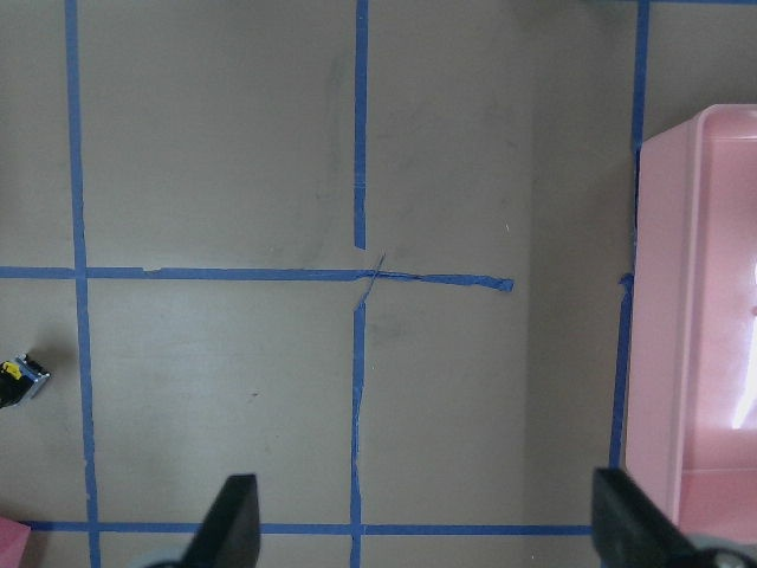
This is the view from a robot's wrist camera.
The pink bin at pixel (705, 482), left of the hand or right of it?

right

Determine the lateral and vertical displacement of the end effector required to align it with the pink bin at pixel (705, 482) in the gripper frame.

27.5 cm right and 15.1 cm down

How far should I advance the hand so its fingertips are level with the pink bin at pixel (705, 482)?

31.6 cm

